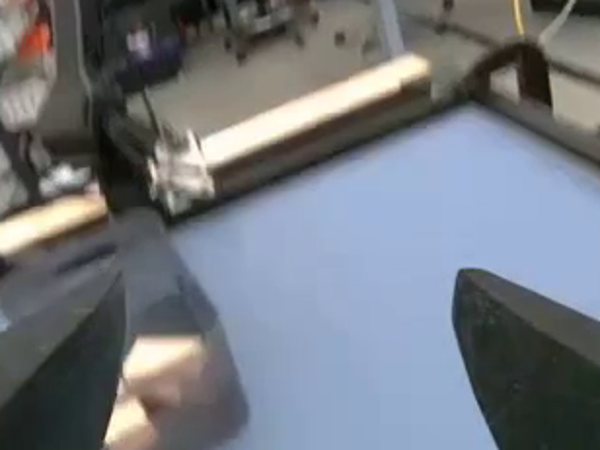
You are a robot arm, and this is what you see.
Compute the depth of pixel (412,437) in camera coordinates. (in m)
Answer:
Approx. 0.366 m
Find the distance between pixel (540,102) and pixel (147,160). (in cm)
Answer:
Approx. 41.4 cm
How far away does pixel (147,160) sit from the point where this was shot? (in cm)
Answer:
Approx. 60.5 cm
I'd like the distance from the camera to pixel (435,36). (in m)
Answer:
Approx. 3.142 m
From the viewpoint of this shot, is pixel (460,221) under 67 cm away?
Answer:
Yes
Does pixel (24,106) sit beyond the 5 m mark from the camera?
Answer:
No
